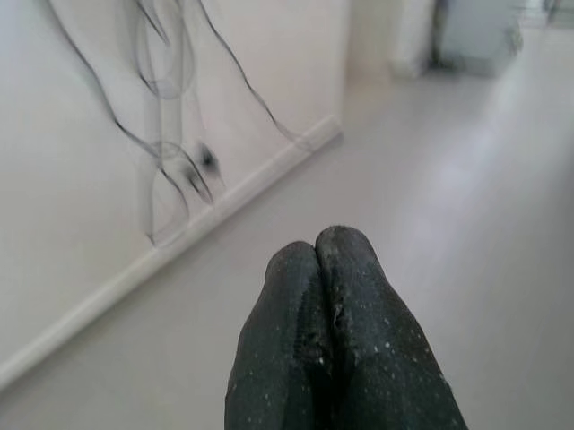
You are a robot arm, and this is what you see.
From where the picture was taken, the surface at (x=17, y=356) is about 79 centimetres away.
The direct distance between the surface at (x=152, y=210) and the surface at (x=143, y=305) works out to 25 centimetres.
The camera sees the surface at (x=143, y=305) at a depth of 96 centimetres.
